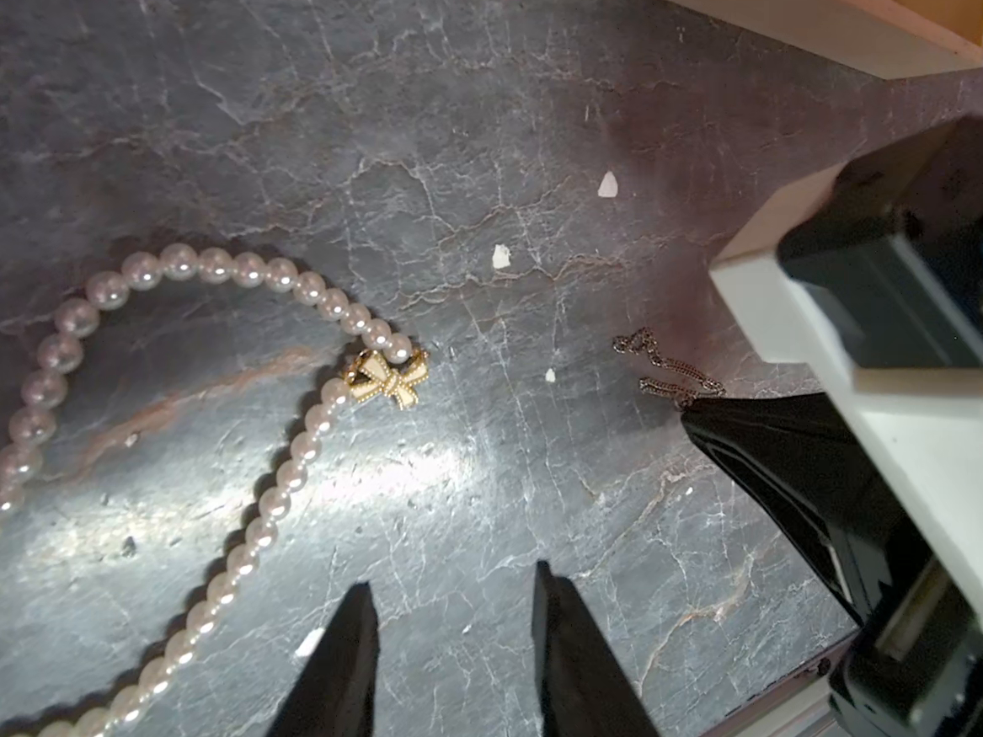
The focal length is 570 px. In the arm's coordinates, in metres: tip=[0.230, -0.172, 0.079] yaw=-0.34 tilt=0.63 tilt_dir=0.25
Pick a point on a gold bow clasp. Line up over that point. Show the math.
Gold bow clasp: at (387, 381)
Going straight down, the gripper lands at: (328, 456)
Error right in the image ≈ 0.015 m
Error up in the image ≈ 0.019 m
Image right, in the arm's axes = (cos(yaw), sin(yaw)) = (cos(-0.34), sin(-0.34)) = (0.943, -0.333)
Image up, in the arm's axes = (-sin(yaw), cos(yaw)) = (0.333, 0.943)
Move = error right * image right + error up * image up = 0.015 * (0.943, -0.333) + 0.019 * (0.333, 0.943) = (0.020, 0.013) m
New position = tip + move = (0.230, -0.172) + (0.020, 0.013) = (0.250, -0.159) m
Distance to move = sqrt(0.020^2 + 0.013^2) = 0.024 m
Lined up to begin with (within 0.02 m)? 0.024 >= 0.02, so no
